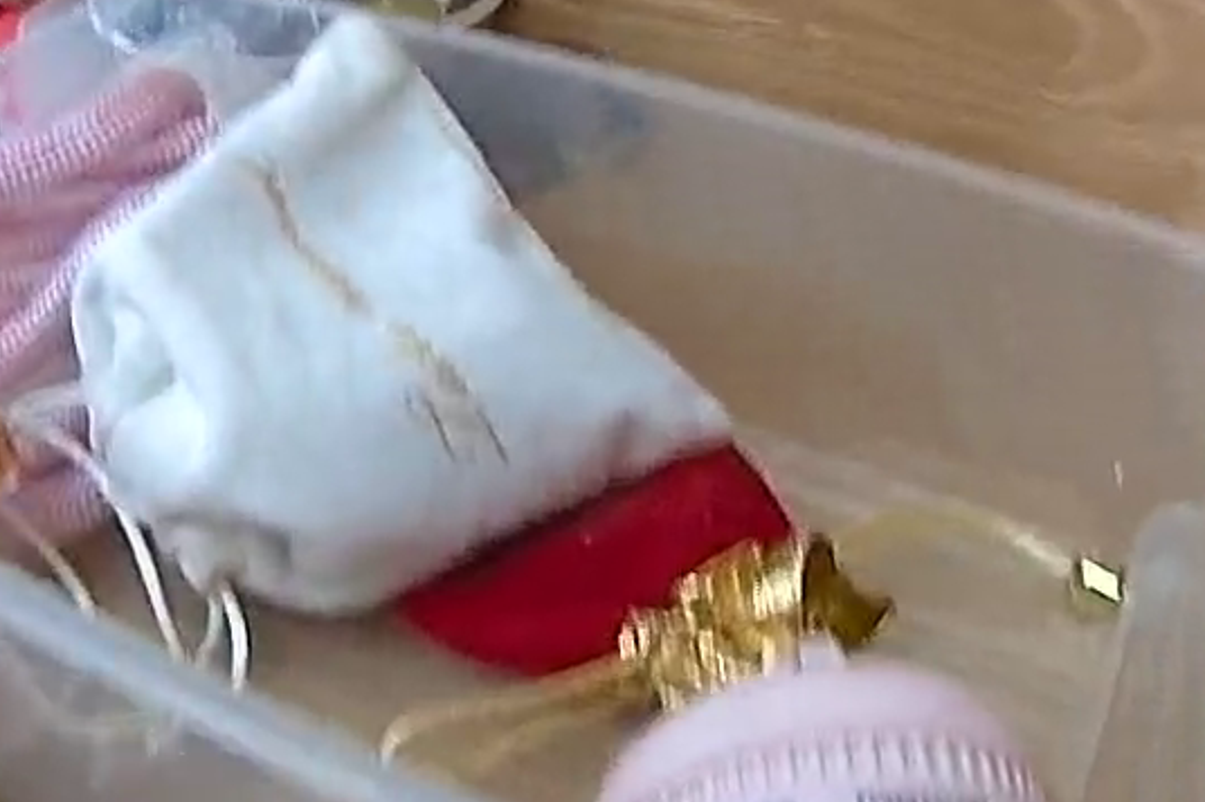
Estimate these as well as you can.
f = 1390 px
Q1. which way should the white drawstring pouch at column 345, row 376 move sideways to be horizontally centered in the image? select one please.
(A) left
(B) right
A1. (B) right

Q2. Check this for me: is the white drawstring pouch at column 345, row 376 narrower than 2 inches?
(A) Yes
(B) No
A2. (B) No

